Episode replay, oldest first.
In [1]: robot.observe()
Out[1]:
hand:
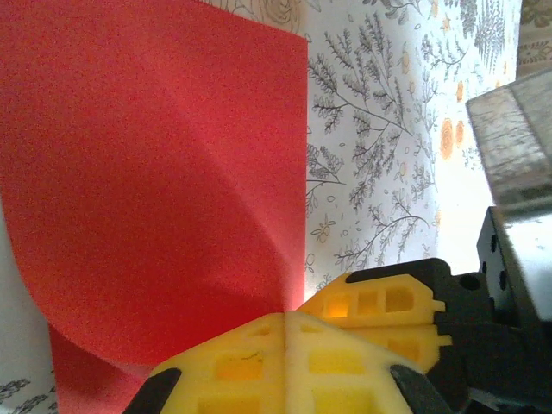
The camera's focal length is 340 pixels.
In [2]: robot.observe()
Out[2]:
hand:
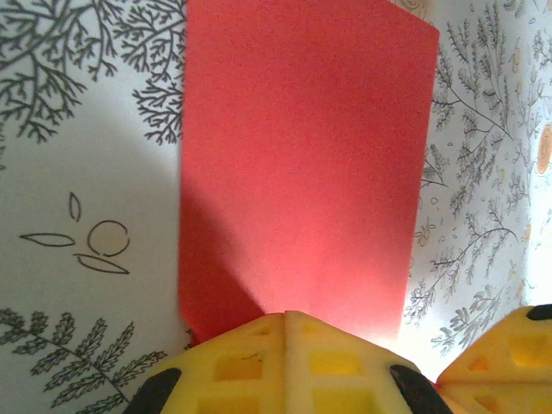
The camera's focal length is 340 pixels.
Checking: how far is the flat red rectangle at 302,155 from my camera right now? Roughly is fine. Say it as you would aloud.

nine centimetres

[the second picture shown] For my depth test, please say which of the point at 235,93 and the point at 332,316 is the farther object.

the point at 332,316

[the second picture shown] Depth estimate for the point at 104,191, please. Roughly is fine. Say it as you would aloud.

six centimetres

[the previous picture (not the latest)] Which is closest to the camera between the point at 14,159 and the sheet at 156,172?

the point at 14,159

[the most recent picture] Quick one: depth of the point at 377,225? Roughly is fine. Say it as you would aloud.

twelve centimetres

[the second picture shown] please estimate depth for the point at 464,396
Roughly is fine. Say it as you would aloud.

ten centimetres

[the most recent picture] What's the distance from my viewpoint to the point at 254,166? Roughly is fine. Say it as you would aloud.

eight centimetres

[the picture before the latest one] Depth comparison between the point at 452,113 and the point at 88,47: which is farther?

the point at 452,113

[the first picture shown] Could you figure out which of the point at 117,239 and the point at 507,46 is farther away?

the point at 507,46

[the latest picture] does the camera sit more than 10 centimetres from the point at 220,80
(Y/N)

N

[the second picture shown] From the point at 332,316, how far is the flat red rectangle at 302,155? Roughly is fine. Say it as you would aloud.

six centimetres

